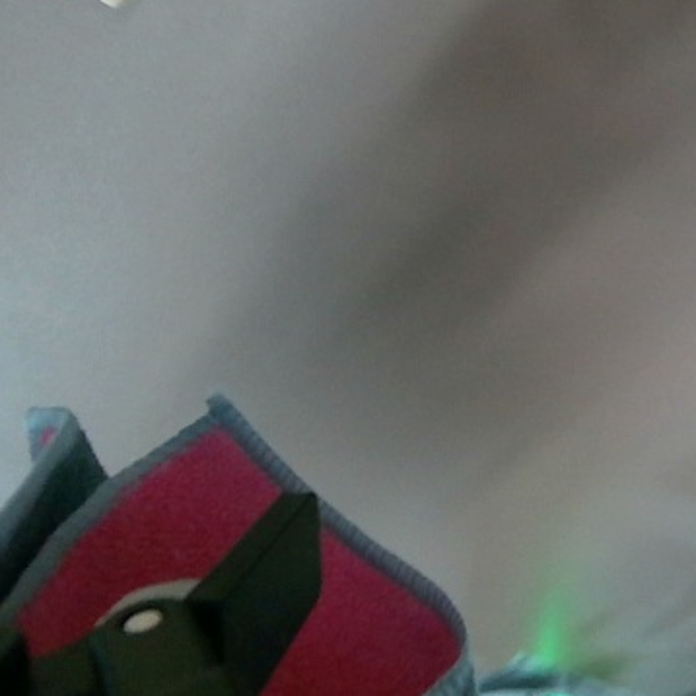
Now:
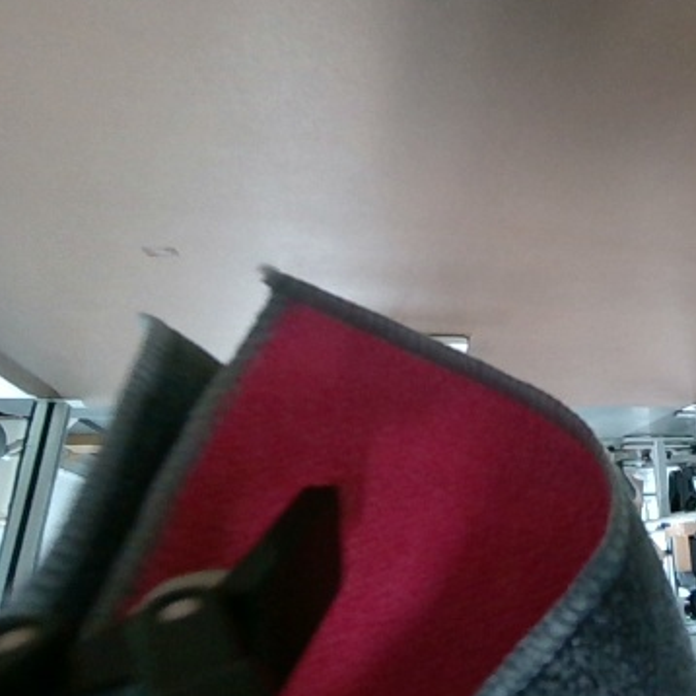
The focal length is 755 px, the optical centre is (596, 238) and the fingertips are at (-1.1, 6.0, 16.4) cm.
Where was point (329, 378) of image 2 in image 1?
[216, 505]
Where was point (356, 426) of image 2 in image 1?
[221, 555]
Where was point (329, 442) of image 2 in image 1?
[193, 562]
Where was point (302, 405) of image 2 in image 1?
[183, 521]
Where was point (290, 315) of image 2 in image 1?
[211, 438]
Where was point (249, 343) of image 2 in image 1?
[163, 449]
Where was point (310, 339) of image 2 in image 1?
[215, 465]
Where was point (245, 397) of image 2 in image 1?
[142, 494]
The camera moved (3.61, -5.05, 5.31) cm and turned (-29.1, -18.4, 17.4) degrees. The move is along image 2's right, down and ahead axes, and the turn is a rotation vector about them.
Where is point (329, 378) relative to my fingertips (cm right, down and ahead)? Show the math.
Match in image 1: (216, 505)
Lens distortion: small
Corrected for the turn = (216, 505) rotated by (29.1, 18.4, -17.4) degrees = (527, 159)
Parallax in y = 159 − 378 = -219 px
Pixels from centre = 159 − 238 = -79 px
Depth = (focal length × move down − pixels from centre × move ahead) / parallax = (755 × (-5.05) − (-79) × 5.31) / (-219) = (-3812.75 − (-419.49)) / (-219) = -3393.26 / (-219) = 15.5 cm
Right of the camera = (x − centre x) × depth / focal length = (329 − 596) × 15.5 / 755 = -5.5 cm
Down from the camera = (y − centre y) × depth / focal length = (378 − 238) × 15.5 / 755 = 2.9 cm
From the fingertips = (right, down, depth) − fingertips = (-5.5, 2.9, 15.5) − (-1.1, 6.0, 16.4) = (-4.4, -3.1, -0.9) cm
If I closed now, would that point be between the fingertips? no
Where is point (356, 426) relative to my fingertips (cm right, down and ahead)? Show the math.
Match in image 1: (221, 555)
Lens distortion: small
Corrected for the turn = (221, 555) rotated by (29.1, 18.4, -17.4) degrees = (548, 195)
Parallax in y = 195 − 426 = -231 px
Pixels from centre = 195 − 238 = -43 px
Depth = (focal length × move down − pixels from centre × move ahead) / parallax = (755 × (-5.05) − (-43) × 5.31) / (-231) = (-3812.75 − (-228.33)) / (-231) = -3584.42 / (-231) = 15.5 cm
Right of the camera = (x − centre x) × depth / focal length = (356 − 596) × 15.5 / 755 = -4.9 cm
Down from the camera = (y − centre y) × depth / focal length = (426 − 238) × 15.5 / 755 = 3.9 cm
From the fingertips = (right, down, depth) − fingertips = (-4.9, 3.9, 15.5) − (-1.1, 6.0, 16.4) = (-3.8, -2.1, -0.9) cm
If I closed now, would that point be between the fingertips? no
